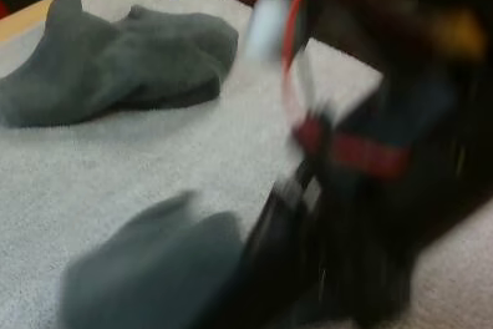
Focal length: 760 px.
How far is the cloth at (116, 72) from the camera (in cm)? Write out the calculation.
Actual span ≈ 17.1 cm
Endpoints: (32, 53), (218, 95)
Span in pixels = √((218 - 32)² + (95 - 53)²) = 191 px
Depth = focal length · actual span / span in pixels = 760 · 17.1 / 191 = 68.0 cm
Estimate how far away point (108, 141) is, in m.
0.66
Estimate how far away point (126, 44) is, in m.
0.67
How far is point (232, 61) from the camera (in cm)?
71.0
